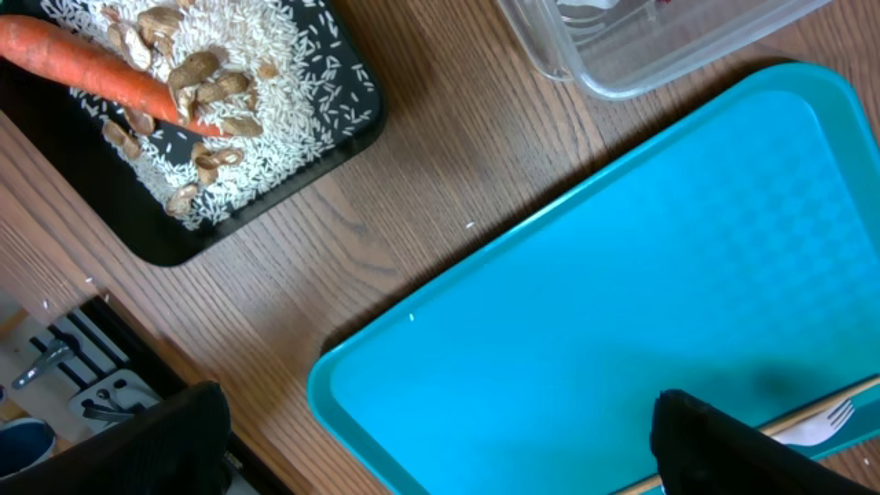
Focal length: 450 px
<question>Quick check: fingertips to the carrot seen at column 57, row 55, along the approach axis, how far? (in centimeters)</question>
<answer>19.8 centimeters</answer>
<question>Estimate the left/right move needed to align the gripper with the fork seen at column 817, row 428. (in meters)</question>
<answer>Right 0.296 meters</answer>
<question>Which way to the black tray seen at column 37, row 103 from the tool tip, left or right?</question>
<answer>Left</answer>
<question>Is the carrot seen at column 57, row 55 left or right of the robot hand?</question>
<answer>Left</answer>
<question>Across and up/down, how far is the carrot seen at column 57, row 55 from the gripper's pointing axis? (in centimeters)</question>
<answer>Left 21.5 centimeters, then up 6.1 centimeters</answer>
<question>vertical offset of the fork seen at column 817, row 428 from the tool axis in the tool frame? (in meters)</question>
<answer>Down 0.208 meters</answer>
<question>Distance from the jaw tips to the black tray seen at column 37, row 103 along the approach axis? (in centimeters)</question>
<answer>21.3 centimeters</answer>
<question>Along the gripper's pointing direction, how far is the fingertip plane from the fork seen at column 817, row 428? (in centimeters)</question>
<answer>18.1 centimeters</answer>
